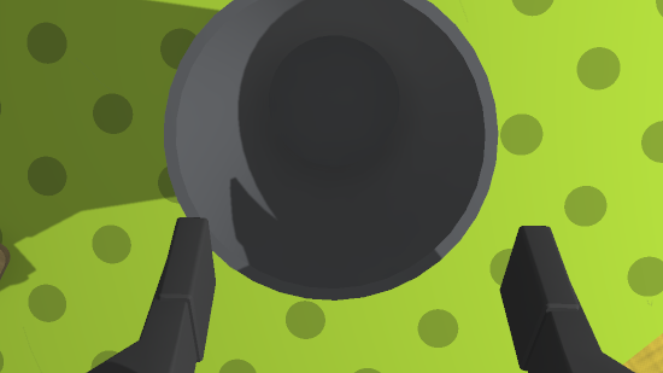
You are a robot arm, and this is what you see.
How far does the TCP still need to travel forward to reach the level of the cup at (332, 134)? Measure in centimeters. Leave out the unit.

9.7

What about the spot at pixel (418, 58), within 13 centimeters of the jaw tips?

yep

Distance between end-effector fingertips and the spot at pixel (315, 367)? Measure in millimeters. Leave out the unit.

141

